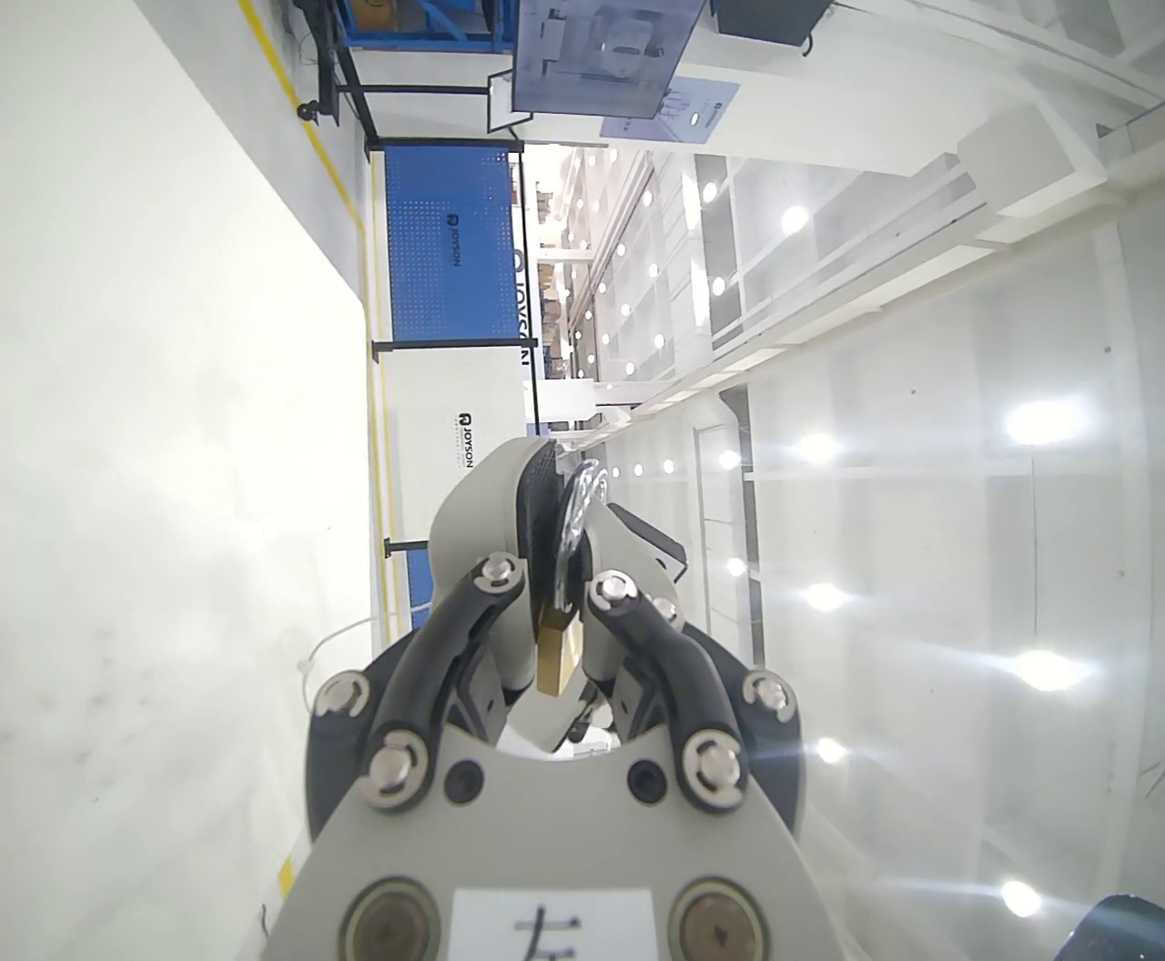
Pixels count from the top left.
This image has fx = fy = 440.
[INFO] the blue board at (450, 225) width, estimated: 829 millimetres
